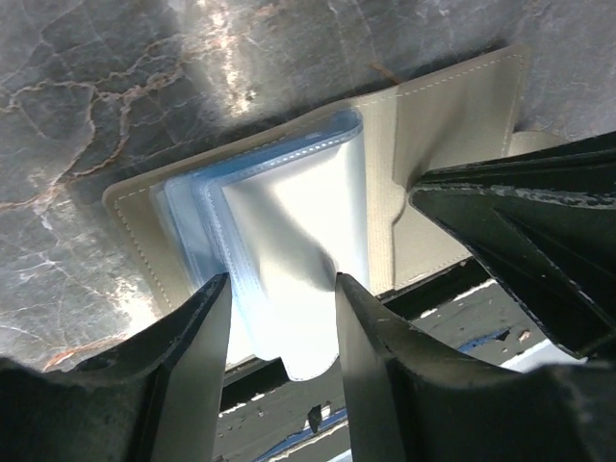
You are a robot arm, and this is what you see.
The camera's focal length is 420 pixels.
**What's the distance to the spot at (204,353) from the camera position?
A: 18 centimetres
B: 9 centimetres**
B

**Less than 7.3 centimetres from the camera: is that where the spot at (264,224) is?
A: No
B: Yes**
A

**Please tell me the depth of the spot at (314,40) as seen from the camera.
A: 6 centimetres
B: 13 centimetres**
B

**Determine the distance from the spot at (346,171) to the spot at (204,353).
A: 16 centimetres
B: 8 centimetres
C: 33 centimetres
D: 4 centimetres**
B

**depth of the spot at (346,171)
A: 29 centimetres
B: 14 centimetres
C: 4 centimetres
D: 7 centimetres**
B

